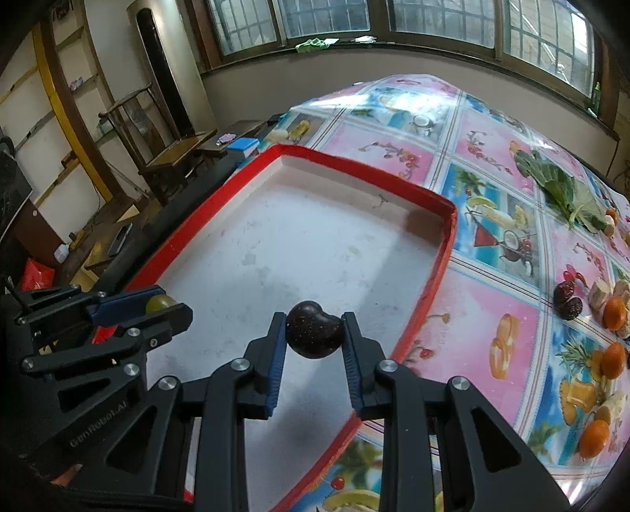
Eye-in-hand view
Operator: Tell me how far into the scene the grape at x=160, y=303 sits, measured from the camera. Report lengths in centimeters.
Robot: 13
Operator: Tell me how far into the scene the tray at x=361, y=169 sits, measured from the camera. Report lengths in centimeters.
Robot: 21
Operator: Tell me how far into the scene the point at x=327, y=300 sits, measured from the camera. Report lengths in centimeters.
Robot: 17
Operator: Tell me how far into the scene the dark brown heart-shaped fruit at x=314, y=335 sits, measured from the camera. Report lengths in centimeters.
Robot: 11
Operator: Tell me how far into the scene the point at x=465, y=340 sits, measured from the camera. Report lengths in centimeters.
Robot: 14
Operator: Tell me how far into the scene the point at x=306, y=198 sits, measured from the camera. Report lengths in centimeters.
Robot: 23
